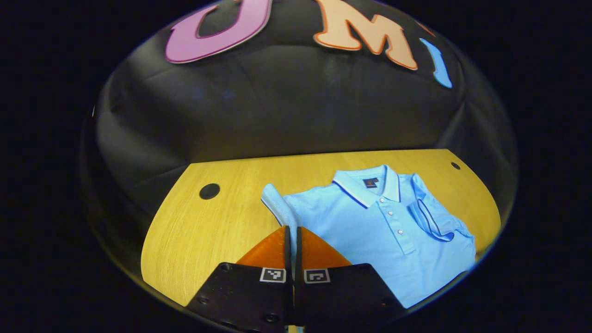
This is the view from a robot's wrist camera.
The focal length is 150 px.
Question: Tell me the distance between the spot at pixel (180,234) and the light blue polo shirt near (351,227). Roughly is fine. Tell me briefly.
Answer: Approximately 320 millimeters.

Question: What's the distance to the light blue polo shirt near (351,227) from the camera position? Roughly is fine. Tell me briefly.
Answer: It's roughly 216 millimeters from the lens.

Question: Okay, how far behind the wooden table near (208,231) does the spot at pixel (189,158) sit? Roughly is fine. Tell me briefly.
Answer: by 168 millimeters

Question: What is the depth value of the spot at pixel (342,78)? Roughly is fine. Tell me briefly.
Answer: Roughly 265 millimeters.

